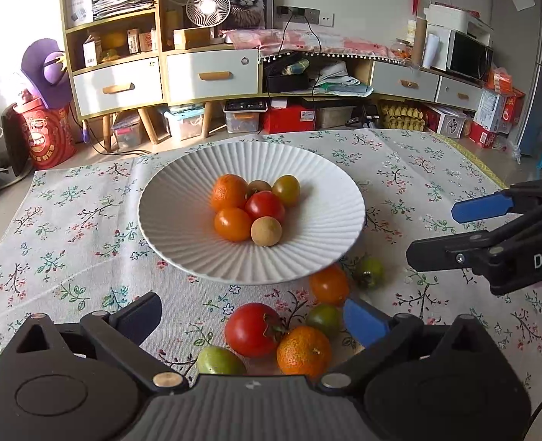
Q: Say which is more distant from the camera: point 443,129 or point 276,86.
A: Point 443,129
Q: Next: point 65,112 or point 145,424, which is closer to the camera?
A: Point 145,424
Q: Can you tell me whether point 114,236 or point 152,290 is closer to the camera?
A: Point 152,290
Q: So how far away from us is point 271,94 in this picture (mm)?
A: Roughly 946mm
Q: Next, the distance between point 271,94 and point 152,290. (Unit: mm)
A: Roughly 914mm
